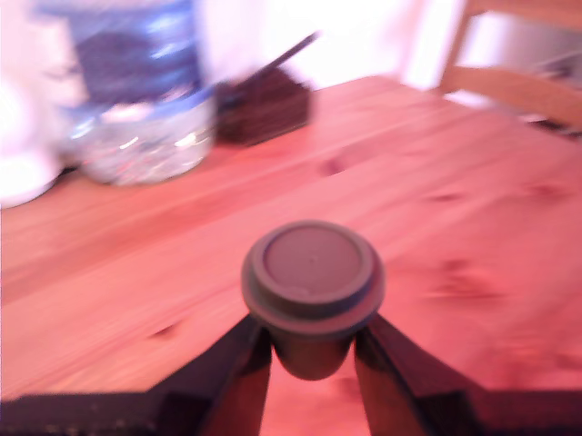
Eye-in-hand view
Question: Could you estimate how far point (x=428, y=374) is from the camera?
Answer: 84 mm

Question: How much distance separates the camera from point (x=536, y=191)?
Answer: 442 mm

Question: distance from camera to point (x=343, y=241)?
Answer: 106 mm

